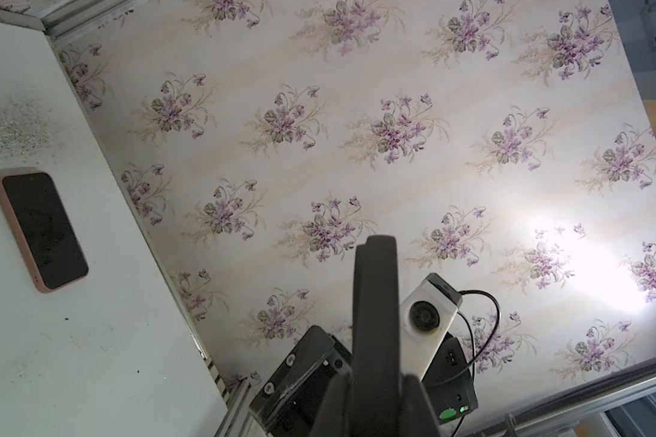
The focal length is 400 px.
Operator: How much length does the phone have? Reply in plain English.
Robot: close to 15 cm
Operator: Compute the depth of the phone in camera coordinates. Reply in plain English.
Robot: Looks like 53 cm.
